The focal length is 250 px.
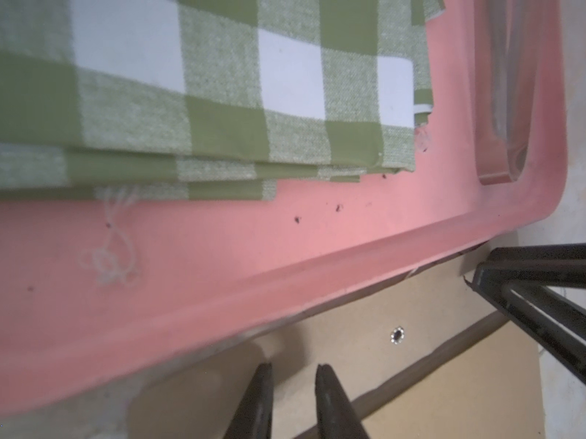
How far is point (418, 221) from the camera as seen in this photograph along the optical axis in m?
0.12

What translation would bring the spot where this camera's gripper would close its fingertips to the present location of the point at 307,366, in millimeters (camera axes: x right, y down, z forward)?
(8, -1, 3)

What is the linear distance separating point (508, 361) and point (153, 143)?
22.4 cm

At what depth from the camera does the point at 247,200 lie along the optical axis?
0.280ft

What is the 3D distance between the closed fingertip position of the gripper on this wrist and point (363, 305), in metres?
0.04

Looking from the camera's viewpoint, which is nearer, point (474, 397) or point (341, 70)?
point (341, 70)

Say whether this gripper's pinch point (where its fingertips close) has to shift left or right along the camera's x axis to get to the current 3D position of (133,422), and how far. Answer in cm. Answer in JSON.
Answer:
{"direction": "left", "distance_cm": 4.6}

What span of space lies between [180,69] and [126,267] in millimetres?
54

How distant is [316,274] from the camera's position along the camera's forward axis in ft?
0.31

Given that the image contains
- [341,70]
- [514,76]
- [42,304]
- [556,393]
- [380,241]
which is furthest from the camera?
[556,393]

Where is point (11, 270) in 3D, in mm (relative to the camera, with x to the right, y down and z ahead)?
(-69, 12, 58)

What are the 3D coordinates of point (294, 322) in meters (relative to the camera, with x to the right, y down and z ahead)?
(0.001, 0.037, 0.092)

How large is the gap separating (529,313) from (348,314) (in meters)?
0.08

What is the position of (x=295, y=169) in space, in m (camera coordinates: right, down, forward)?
(0.001, -0.016, 0.084)

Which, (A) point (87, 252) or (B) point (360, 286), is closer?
(A) point (87, 252)

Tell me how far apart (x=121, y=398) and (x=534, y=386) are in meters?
0.25

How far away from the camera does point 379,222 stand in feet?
0.36

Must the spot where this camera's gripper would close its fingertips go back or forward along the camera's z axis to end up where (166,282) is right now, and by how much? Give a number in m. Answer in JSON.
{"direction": "back", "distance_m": 0.019}

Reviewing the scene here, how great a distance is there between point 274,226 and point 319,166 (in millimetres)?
26

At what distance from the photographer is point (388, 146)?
9.7 cm

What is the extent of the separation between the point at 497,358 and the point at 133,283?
0.663 ft

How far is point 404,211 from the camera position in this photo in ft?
0.38

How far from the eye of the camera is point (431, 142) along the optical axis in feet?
0.41

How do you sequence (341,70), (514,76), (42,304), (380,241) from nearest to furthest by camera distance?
(42,304)
(341,70)
(380,241)
(514,76)

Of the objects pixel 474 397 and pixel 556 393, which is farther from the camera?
pixel 556 393

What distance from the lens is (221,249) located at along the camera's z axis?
8.1cm

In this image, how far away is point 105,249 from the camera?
0.07m
